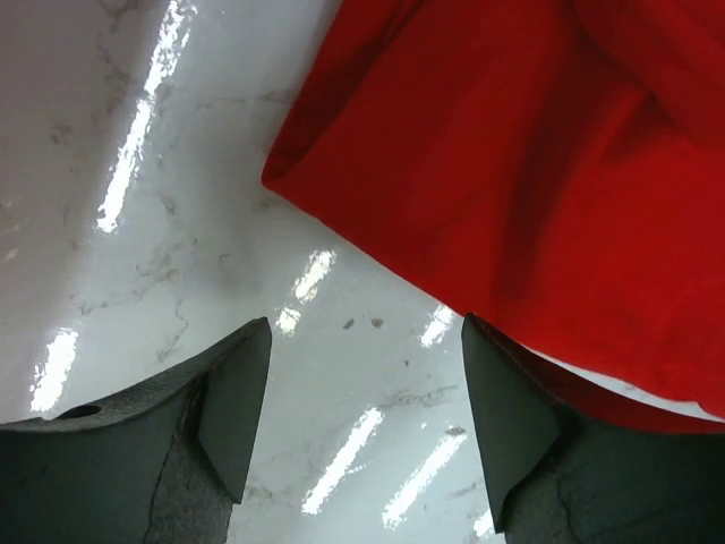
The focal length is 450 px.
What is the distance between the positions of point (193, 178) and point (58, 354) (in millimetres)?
83

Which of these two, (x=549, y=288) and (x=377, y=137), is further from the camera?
(x=549, y=288)

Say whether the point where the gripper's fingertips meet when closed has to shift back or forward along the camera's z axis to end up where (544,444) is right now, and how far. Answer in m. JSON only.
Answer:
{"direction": "back", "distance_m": 0.069}

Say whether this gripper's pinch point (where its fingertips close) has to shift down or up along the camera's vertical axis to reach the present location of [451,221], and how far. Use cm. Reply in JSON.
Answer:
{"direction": "up", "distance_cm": 3.8}

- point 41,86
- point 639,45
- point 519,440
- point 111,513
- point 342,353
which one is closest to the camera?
point 111,513

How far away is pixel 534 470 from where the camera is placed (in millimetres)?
85

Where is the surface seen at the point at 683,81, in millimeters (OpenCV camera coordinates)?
(109, -67, 152)

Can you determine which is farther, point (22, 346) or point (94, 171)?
point (22, 346)

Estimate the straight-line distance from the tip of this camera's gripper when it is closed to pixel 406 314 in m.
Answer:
0.038

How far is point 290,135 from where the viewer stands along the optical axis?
0.450 feet

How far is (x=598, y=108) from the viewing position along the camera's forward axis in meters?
0.150

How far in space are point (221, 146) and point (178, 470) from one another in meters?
0.094

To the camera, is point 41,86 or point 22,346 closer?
point 41,86

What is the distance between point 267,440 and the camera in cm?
20.0

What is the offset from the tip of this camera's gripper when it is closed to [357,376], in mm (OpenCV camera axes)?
(-3, 26, 44)

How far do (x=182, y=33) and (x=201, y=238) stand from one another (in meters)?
0.061

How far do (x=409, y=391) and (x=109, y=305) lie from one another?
12.8 centimetres

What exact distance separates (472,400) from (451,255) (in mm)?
59

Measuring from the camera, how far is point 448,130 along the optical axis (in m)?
0.146

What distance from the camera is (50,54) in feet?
0.378

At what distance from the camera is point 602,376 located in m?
0.227

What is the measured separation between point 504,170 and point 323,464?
0.159 m

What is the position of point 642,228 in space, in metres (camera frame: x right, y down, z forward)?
(0.115, -0.019, 0.185)

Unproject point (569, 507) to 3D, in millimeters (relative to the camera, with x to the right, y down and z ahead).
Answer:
(32, 37, 70)

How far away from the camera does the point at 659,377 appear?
0.239m

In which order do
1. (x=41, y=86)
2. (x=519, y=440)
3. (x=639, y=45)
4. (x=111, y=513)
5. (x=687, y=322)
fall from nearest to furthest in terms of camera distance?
(x=111, y=513) < (x=519, y=440) < (x=41, y=86) < (x=639, y=45) < (x=687, y=322)

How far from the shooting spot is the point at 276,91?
0.432ft
